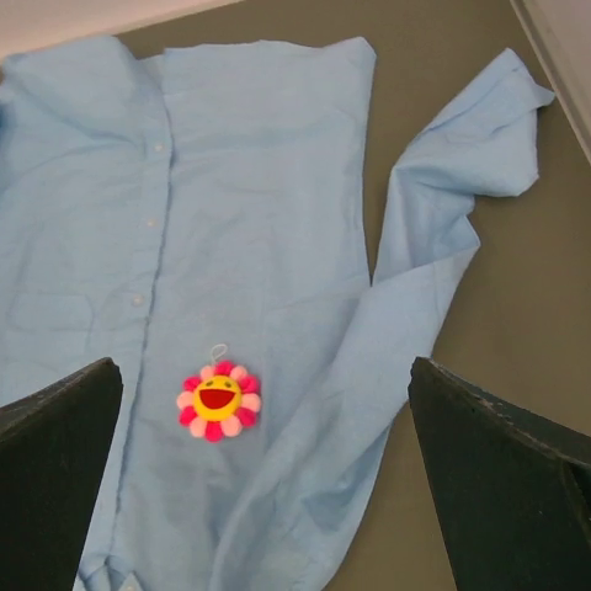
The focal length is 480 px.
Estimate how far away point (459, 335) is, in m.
0.397
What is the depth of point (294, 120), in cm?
50.0
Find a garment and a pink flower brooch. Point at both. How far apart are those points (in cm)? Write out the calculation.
Garment: pixel (156, 209), depth ≈ 49.2 cm
Pink flower brooch: pixel (219, 403), depth ≈ 39.0 cm
Difference across the image ≈ 19.1 cm
Depth difference = 49.2 − 39.0 = 10.2 cm
Total distance = √(difference across the image² + depth difference²) = √(19.1² + 10.2²) = 21.7 cm
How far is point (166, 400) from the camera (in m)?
0.417
